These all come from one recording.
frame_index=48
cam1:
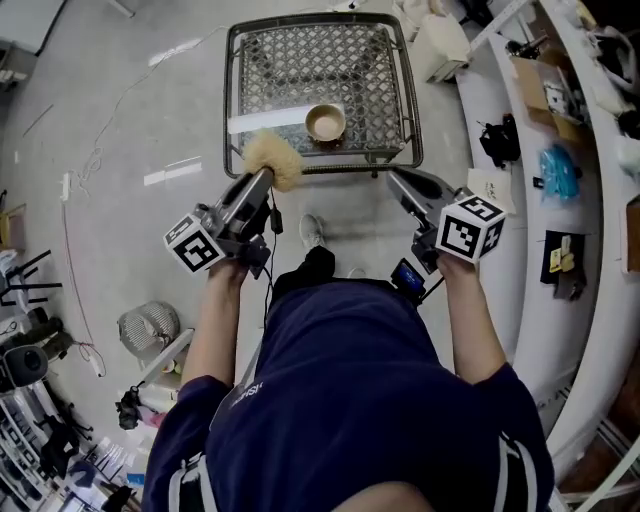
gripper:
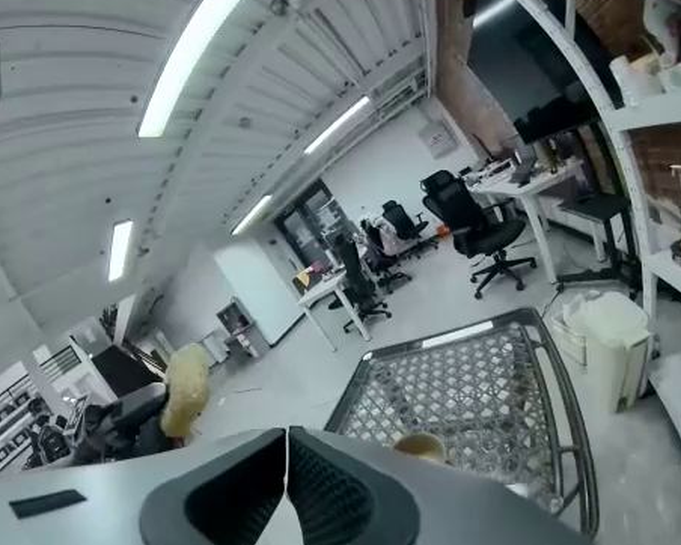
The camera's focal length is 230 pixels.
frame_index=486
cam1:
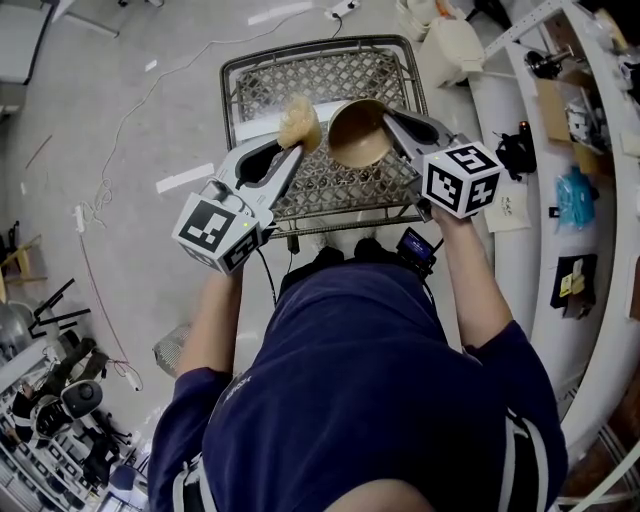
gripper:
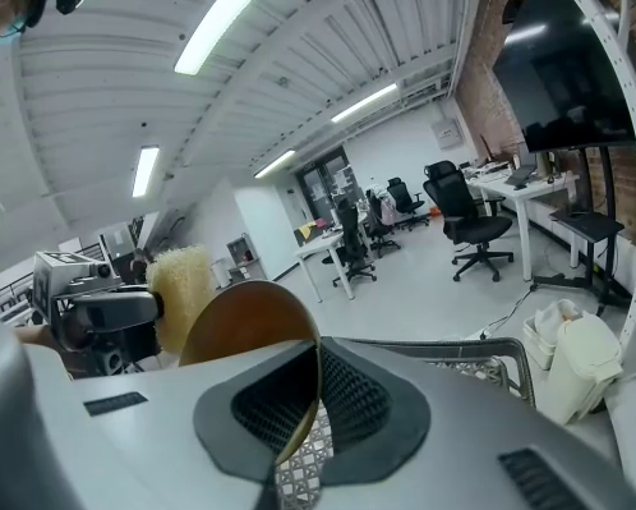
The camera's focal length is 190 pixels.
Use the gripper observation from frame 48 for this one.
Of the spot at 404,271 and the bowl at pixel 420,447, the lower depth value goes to the bowl at pixel 420,447.
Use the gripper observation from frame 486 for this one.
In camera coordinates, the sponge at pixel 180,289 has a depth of 13 centimetres.
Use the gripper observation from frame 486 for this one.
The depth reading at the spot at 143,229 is 455 centimetres.
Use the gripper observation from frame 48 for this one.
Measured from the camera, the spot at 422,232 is 489 centimetres away.
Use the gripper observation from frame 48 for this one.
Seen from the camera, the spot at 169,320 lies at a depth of 478 centimetres.
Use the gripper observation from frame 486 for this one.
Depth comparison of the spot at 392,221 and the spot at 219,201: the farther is the spot at 219,201.
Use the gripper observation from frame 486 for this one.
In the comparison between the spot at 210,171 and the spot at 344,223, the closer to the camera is the spot at 344,223.
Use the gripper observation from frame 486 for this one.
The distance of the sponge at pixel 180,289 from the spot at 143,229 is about 676 centimetres.
